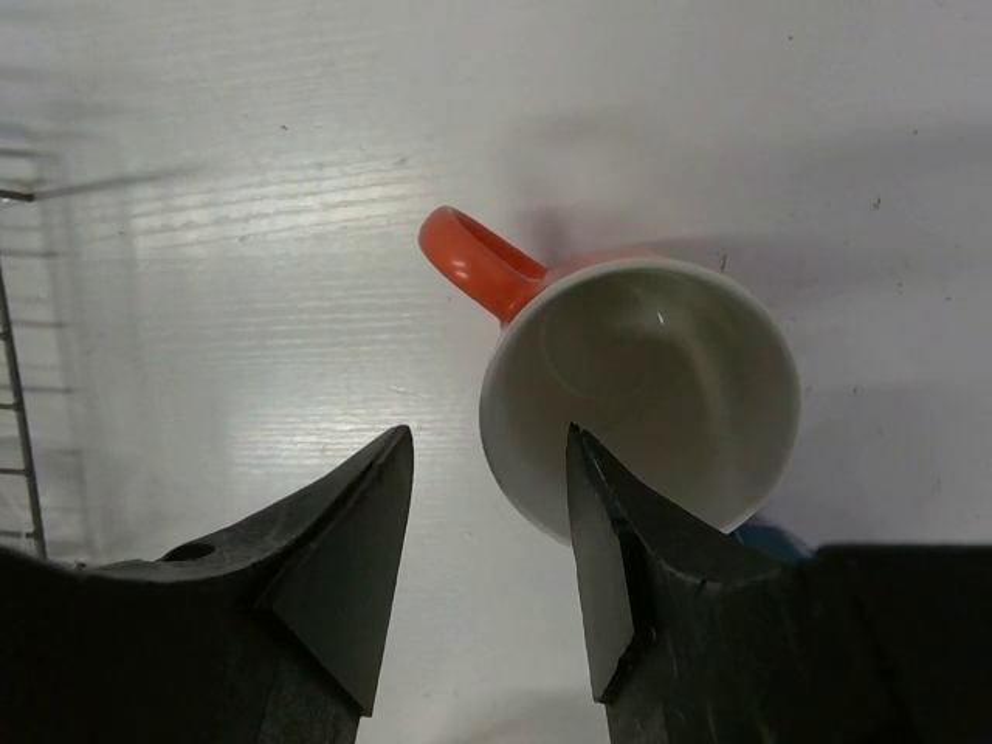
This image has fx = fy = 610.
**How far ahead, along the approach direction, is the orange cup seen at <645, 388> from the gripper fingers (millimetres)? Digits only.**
71

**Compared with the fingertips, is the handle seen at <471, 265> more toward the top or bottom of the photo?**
Top

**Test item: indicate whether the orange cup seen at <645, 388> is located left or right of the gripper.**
right

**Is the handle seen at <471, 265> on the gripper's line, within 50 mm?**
Yes

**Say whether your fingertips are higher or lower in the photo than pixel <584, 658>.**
Higher

